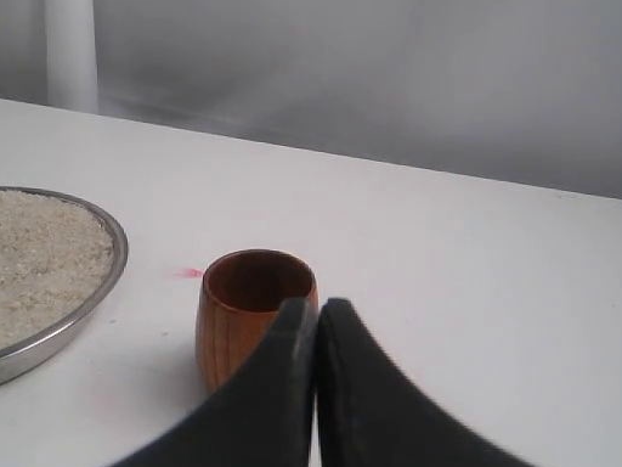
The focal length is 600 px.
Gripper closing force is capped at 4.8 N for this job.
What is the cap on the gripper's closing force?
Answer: 4.8 N
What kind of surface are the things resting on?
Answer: a plain white tabletop
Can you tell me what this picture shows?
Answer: A reddish-brown cup stands on a white table next to a metal tray of pale grains, with a dark gripper in the foreground.
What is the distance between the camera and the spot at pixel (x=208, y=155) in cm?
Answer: 69.8 cm
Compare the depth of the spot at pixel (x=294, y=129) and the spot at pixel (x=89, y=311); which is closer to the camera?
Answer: The spot at pixel (x=89, y=311)
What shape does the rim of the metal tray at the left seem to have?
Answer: round
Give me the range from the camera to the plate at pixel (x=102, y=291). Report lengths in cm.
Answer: 41.0 cm
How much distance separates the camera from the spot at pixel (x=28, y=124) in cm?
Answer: 73.4 cm
